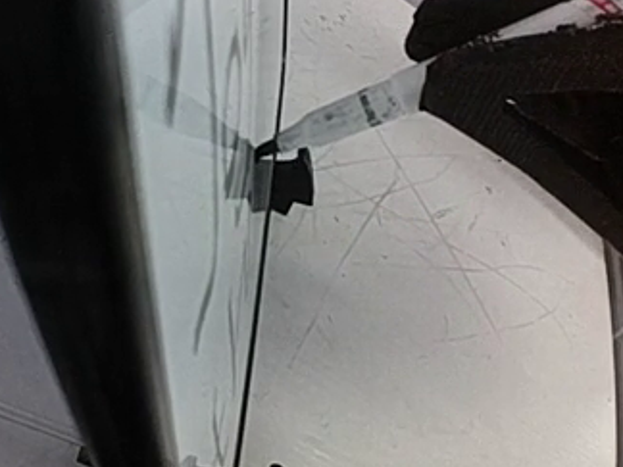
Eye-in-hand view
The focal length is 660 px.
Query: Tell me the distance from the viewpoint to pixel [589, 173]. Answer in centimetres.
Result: 15 centimetres from the camera.
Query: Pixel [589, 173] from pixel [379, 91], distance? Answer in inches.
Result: Close to 2 inches.
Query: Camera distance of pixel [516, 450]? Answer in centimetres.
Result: Roughly 32 centimetres from the viewpoint.
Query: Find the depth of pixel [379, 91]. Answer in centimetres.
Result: Somewhere near 14 centimetres.
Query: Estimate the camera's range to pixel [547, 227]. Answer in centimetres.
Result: It's 49 centimetres away.
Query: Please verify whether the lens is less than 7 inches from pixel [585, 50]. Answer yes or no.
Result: Yes
